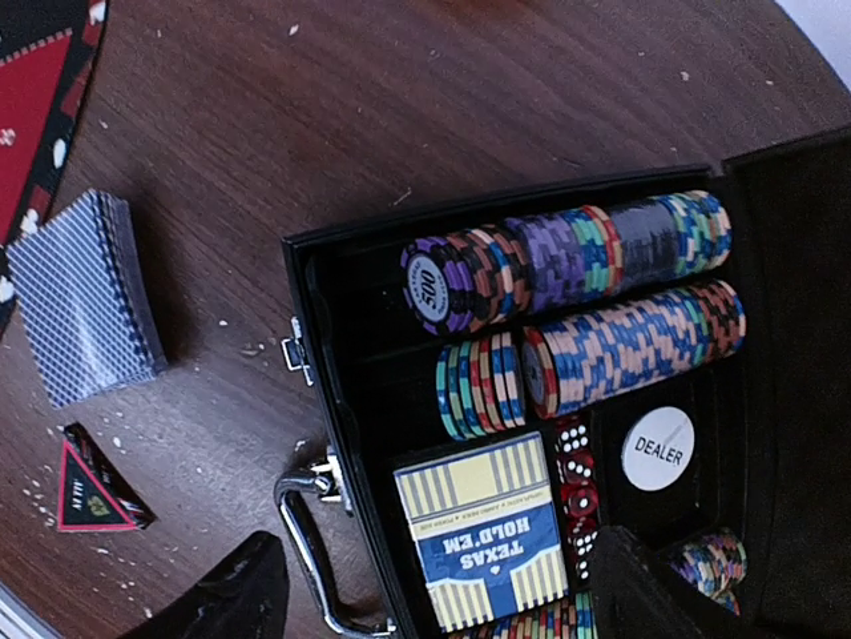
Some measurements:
Q: If the next step is backing off from the shiny metal handle located at (297, 482), which way, right or left in the camera image, should the gripper head?
A: Right
Q: Is the pixel column number of the red-black triangle marker located at (99, 502) higher than that of the image's centre column?
A: No
Q: From the camera's view, which side of the shiny metal handle located at (297, 482) should you push, right or left, to slide it toward the red-black triangle marker located at (99, 502)?
A: Right
